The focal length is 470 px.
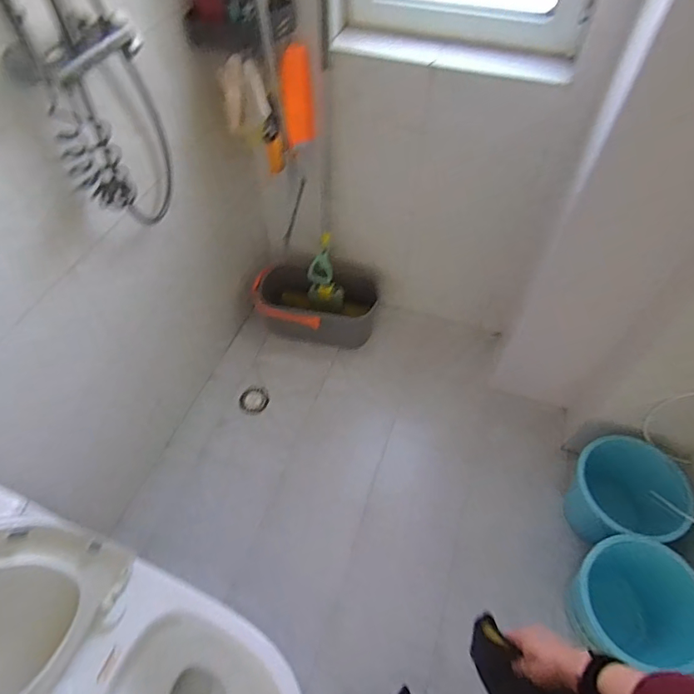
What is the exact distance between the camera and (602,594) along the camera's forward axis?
1.103m

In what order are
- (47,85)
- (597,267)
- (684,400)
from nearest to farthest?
(47,85)
(684,400)
(597,267)

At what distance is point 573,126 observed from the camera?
1.140 meters

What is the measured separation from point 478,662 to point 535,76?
1266 millimetres

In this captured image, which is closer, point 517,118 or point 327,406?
point 517,118

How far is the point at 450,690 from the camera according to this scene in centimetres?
116.5

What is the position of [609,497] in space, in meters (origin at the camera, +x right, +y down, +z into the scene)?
(0.687, 0.393, 1.228)

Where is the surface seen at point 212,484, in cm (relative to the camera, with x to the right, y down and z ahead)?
(-42.2, 43.2, 147.3)

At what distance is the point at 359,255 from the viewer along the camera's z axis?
5.625 ft

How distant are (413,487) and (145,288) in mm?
1008

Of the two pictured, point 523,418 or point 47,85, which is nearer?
point 47,85

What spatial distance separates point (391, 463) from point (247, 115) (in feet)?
3.643

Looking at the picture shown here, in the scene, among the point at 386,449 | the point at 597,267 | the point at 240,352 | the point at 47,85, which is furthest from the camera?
the point at 240,352

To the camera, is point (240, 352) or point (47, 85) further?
point (240, 352)

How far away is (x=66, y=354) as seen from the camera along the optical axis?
3.584 ft

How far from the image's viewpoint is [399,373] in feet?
5.551

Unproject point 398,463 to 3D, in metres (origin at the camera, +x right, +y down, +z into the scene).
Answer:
(0.168, 0.380, 1.537)

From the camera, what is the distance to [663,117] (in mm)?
1013

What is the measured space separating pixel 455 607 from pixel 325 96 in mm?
1460

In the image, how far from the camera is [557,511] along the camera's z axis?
1426 mm

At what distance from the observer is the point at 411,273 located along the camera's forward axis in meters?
1.687

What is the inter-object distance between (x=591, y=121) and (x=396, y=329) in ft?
2.878

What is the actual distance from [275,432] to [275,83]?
1034 millimetres
